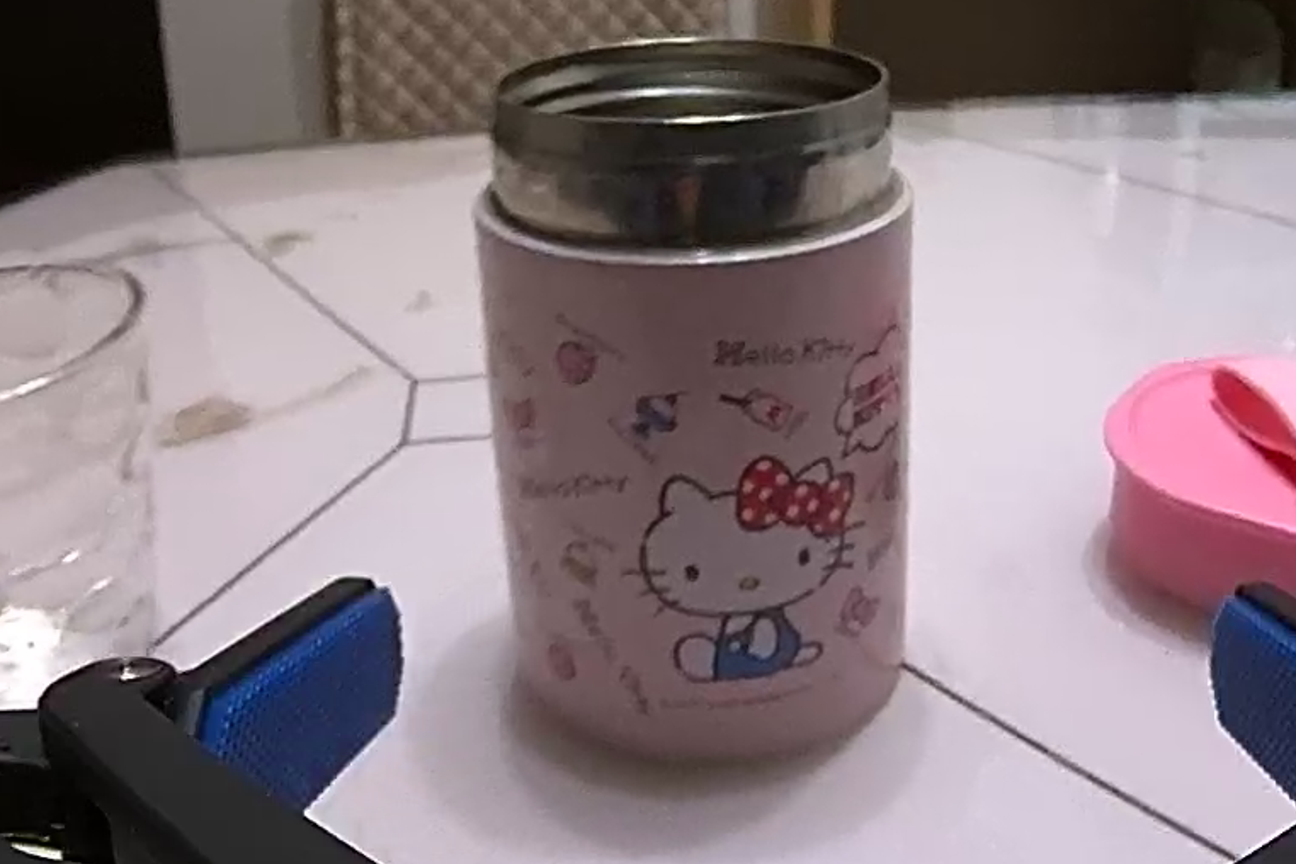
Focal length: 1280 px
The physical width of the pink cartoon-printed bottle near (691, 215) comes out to 7.6 centimetres.
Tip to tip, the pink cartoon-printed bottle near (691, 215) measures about 14.2 centimetres.
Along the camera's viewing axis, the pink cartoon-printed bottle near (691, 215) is 20.6 centimetres out.
